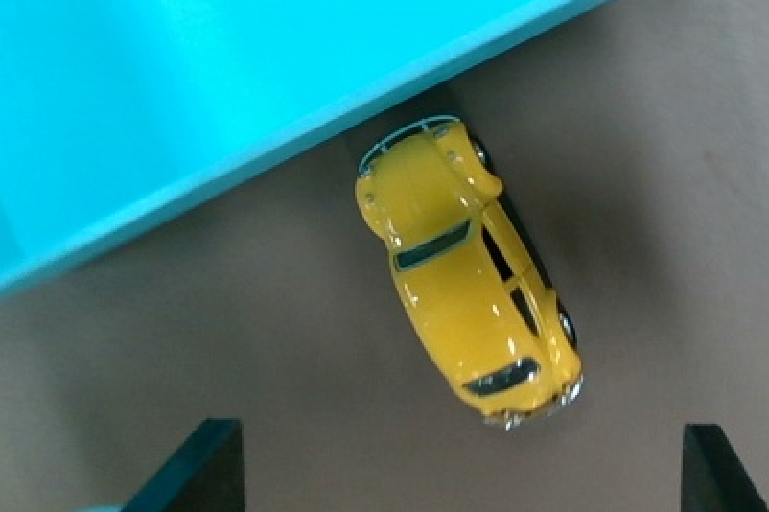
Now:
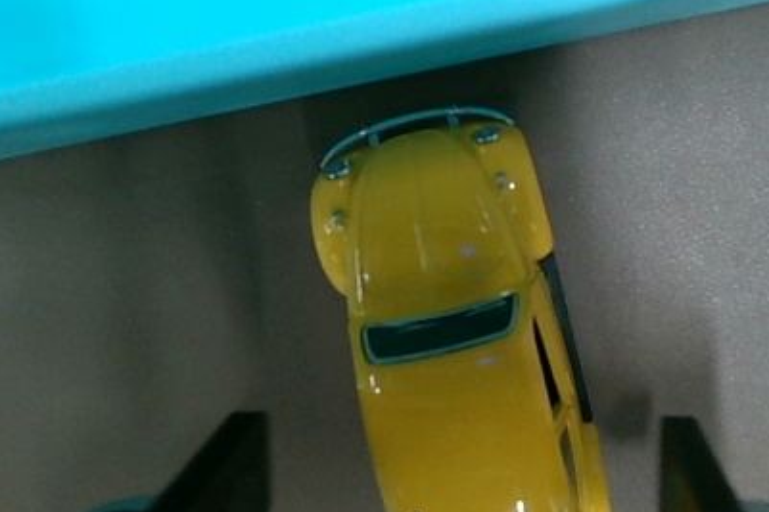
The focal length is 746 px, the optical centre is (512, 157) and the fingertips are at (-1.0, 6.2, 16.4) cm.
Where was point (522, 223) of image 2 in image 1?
[467, 178]
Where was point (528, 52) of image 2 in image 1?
[451, 79]
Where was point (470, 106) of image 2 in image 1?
[433, 115]
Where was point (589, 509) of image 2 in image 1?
[547, 334]
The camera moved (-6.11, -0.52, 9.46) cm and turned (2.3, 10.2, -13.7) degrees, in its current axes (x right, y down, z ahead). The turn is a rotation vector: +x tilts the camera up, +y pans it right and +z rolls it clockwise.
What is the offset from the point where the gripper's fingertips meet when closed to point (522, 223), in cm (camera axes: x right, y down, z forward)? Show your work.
Same point in image 1: (467, 178)
Lens distortion: small
Corrected for the turn = (467, 178) rotated by (-2.3, -10.2, 13.7) degrees = (324, 181)
Disparity in x = 324 - 522 = -198 px
Pixels from centre = 324 - 512 = -188 px
Depth = (focal length · move right - pixels from centre · move ahead) / disparity = (746 · (-6.11) - (-188) · 9.46) / (-198) = (-4558.06 - (-1778.48)) / (-198) = -2779.58 / (-198) = 14.0 cm
Right of the camera = (x - centre x) · depth / focal length = (522 - 512) · 14.0 / 746 = 0.2 cm
Down from the camera = (y - centre y) · depth / focal length = (223 - 157) · 14.0 / 746 = 1.2 cm
Offset = (right, down, depth) - fingertips = (0.2, 1.2, 14.0) - (-1.0, 6.2, 16.4) = (1.2, -5.0, -2.4) cm
If I closed now, would that point be between the fingertips? no
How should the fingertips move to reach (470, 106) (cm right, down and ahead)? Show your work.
Same point in image 1: (433, 115)
Lens distortion: small
Corrected for the turn = (433, 115) rotated by (-2.3, -10.2, 13.7) degrees = (305, 110)
Disparity in x = 305 - 470 = -165 px
Pixels from centre = 305 - 512 = -207 px
Depth = (focal length · move right - pixels from centre · move ahead) / disparity = (746 · (-6.11) - (-207) · 9.46) / (-165) = (-4558.06 - (-1958.22)) / (-165) = -2599.84 / (-165) = 15.8 cm
Right of the camera = (x - centre x) · depth / focal length = (470 - 512) · 15.8 / 746 = -0.9 cm
Down from the camera = (y - centre y) · depth / focal length = (106 - 157) · 15.8 / 746 = -1.1 cm
Offset = (right, down, depth) - fingertips = (-0.9, -1.1, 15.8) - (-1.0, 6.2, 16.4) = (0.1, -7.3, -0.6) cm
If I closed now, would that point be between the fingertips? no
